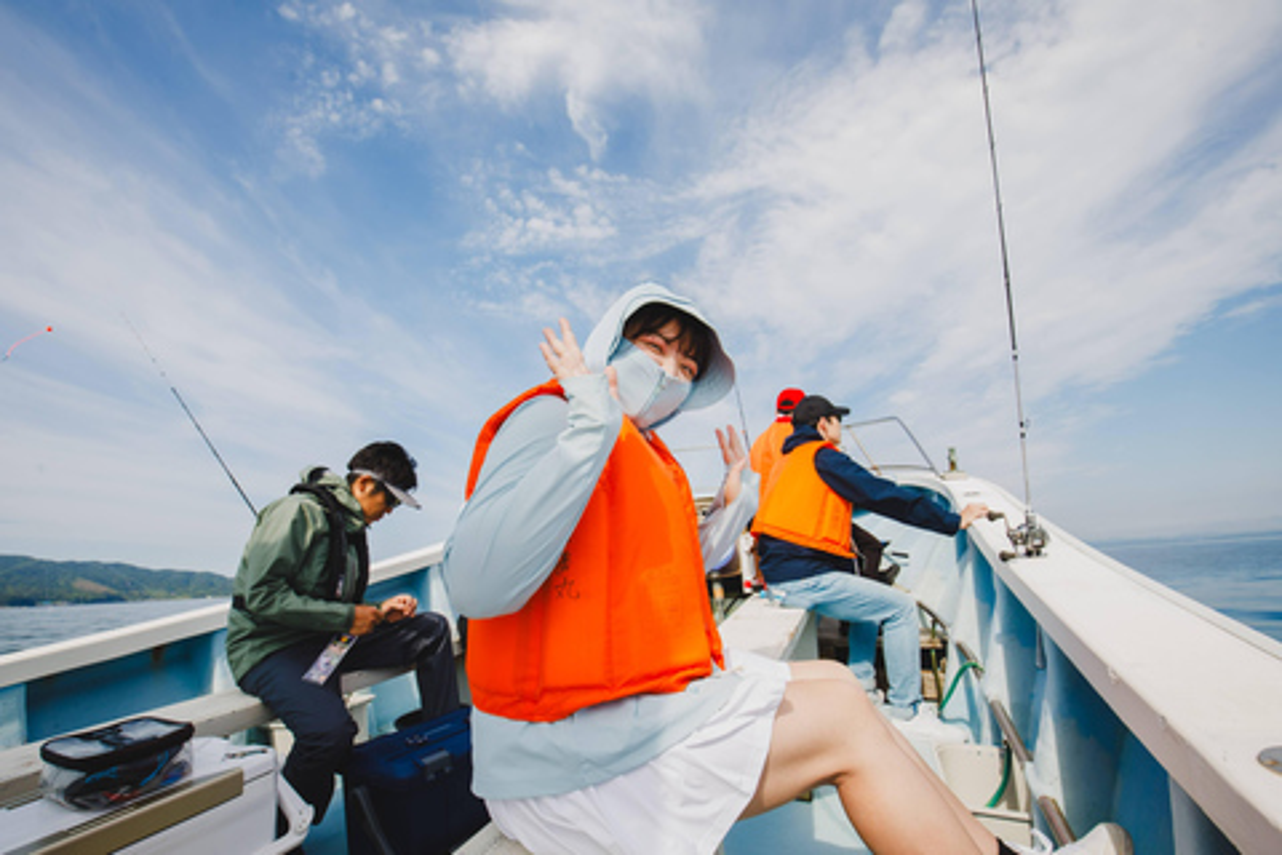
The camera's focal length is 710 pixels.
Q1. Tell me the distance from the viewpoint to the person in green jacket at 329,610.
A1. Around 216.3 cm.

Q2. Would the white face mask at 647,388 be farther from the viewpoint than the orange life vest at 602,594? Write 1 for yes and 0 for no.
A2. 1

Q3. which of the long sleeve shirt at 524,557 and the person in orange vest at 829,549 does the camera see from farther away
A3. The person in orange vest is more distant.

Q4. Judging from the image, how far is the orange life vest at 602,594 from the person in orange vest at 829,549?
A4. Around 202.7 cm.

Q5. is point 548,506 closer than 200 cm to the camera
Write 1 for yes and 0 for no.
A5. 1

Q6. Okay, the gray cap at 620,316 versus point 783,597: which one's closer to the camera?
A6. The gray cap at 620,316, I think.

